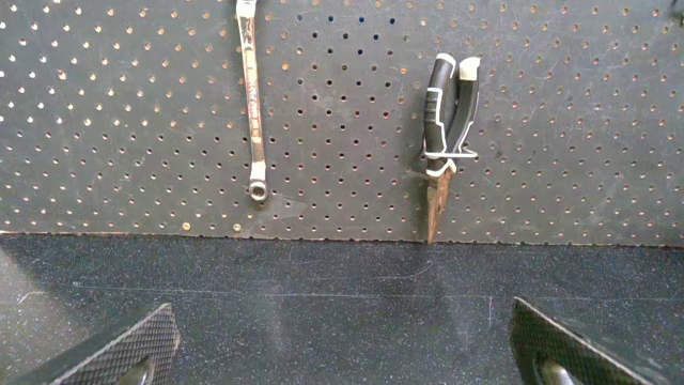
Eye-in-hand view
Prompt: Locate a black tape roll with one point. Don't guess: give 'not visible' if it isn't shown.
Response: not visible

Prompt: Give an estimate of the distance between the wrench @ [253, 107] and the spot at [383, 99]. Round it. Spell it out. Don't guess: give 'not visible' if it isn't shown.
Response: eleven centimetres

